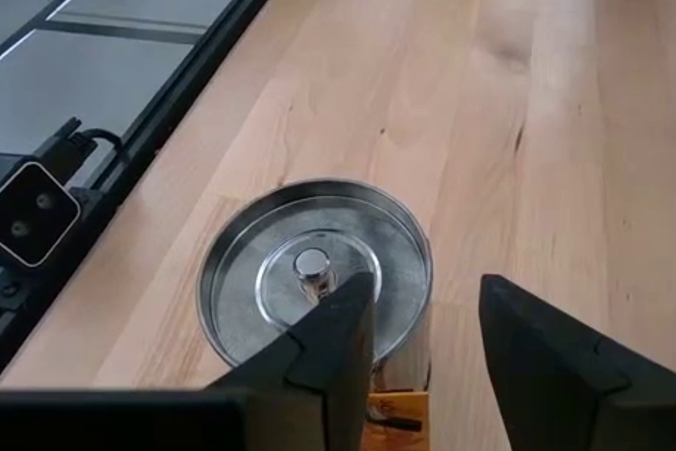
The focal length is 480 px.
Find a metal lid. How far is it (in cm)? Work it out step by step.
Position in the image: (326, 230)
Edge pixels: (201, 272), (430, 272)
Size in the image = 430 - 201 = 229 px
True size: about 7.2 cm
Distance from the camera = focal length * true size / size in the image = 480 * 7.2 / 229 = 15.1 cm
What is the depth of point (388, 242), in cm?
15.3
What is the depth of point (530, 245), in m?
0.256
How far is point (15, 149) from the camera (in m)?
1.479
